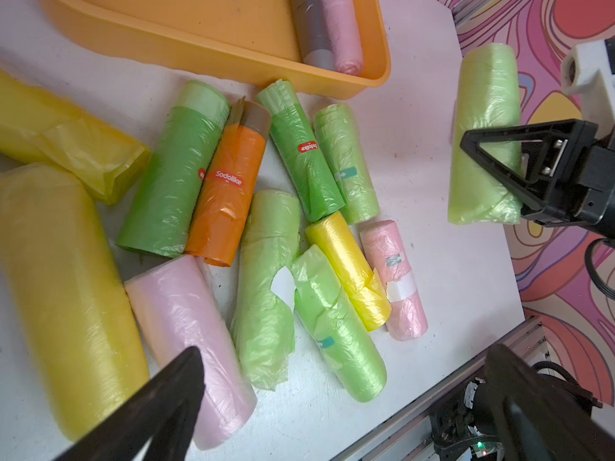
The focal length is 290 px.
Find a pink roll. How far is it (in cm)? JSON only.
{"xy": [171, 293], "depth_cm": 20.4}
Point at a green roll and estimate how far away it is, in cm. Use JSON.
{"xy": [324, 309], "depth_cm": 27.7}
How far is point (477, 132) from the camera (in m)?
0.245
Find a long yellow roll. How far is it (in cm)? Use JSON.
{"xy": [329, 235], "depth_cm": 30.6}
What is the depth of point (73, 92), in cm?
23.1
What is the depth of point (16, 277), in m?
0.167
